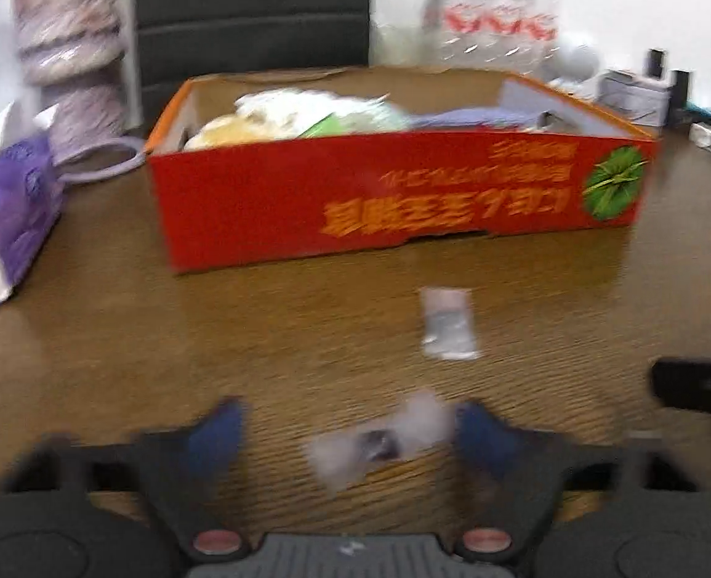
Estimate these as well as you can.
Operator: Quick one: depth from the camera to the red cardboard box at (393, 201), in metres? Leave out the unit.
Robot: 0.247
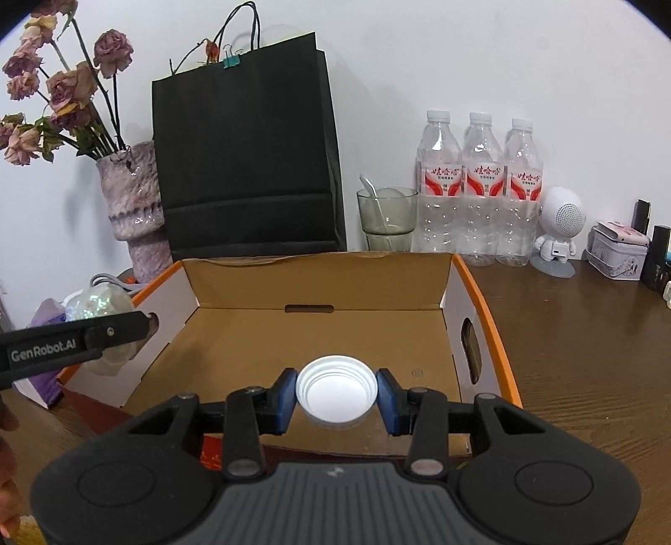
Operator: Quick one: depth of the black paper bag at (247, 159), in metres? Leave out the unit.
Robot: 0.354
